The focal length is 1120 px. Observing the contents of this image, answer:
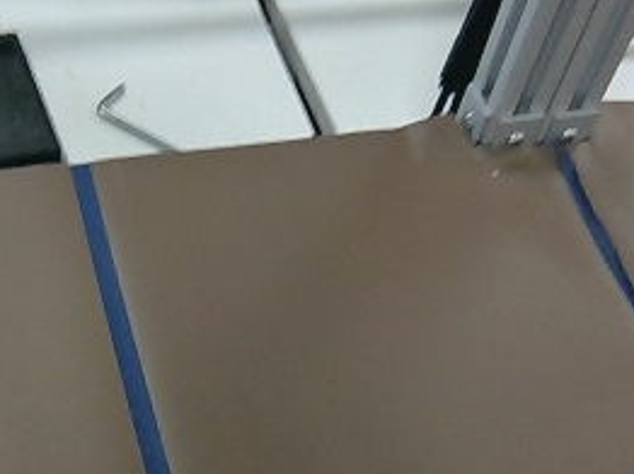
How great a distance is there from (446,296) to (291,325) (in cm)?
7.7

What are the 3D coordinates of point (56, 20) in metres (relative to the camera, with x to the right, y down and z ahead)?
(-0.167, -0.139, 0.721)

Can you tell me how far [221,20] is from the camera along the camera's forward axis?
74.9 centimetres

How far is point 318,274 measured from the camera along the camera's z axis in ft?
1.730

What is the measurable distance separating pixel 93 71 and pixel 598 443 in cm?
38.2

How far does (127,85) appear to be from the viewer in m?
0.693

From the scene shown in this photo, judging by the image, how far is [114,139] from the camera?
0.661 meters

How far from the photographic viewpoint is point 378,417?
1.581 feet

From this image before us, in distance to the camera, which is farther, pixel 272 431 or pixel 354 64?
pixel 354 64

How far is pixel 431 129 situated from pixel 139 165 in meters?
0.157

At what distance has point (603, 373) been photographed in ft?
1.704

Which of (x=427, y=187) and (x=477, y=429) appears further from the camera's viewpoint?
(x=427, y=187)

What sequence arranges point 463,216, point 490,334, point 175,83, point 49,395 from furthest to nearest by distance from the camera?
point 175,83 → point 463,216 → point 490,334 → point 49,395

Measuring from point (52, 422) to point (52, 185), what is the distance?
13.2 cm

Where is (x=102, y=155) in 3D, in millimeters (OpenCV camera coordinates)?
(-125, -47, 651)

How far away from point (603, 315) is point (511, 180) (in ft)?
0.293

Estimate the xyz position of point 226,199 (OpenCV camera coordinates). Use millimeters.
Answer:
(-44, -18, 548)

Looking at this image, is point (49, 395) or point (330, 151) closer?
point (49, 395)

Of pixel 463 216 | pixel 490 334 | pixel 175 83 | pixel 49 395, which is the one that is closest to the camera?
pixel 49 395

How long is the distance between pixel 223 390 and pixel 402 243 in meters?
0.125

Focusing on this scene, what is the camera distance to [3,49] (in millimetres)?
657

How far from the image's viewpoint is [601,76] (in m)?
0.576

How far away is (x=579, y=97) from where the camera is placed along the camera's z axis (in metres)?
0.585
